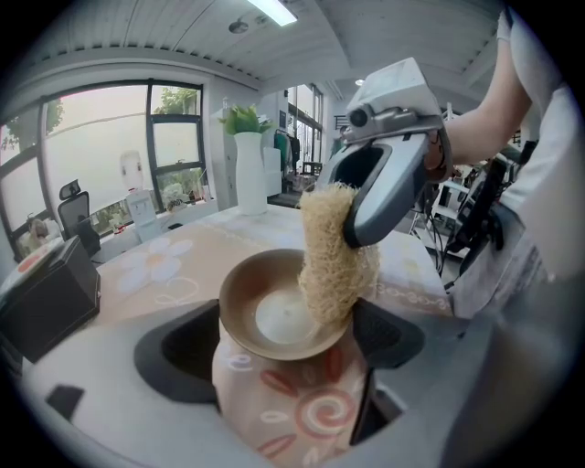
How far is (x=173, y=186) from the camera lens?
177.4 centimetres

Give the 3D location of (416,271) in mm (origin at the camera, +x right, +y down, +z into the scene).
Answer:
(215, 66, 182)

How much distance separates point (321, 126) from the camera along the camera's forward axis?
5.496 m

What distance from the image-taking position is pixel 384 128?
10.5 cm

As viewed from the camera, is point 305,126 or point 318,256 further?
point 305,126

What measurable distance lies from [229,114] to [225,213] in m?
0.286

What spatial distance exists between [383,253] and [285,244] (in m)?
0.190

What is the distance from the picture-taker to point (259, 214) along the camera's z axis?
411 mm

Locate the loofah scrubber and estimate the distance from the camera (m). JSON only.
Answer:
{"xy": [329, 266], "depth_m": 0.090}

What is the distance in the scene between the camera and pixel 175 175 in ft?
5.896

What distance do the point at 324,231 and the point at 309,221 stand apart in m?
0.012

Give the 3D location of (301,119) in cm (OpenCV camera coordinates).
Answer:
(41.5, -421.8, 421.2)

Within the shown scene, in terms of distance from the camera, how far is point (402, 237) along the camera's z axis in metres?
0.288

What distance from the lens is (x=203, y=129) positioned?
73.48 inches

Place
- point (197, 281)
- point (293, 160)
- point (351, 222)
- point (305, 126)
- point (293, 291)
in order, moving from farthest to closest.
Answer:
1. point (305, 126)
2. point (293, 160)
3. point (197, 281)
4. point (293, 291)
5. point (351, 222)

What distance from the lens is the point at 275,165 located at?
108.32 inches

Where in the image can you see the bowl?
[275,315]

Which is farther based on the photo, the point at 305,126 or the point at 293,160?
the point at 305,126

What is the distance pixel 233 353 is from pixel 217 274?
119 millimetres
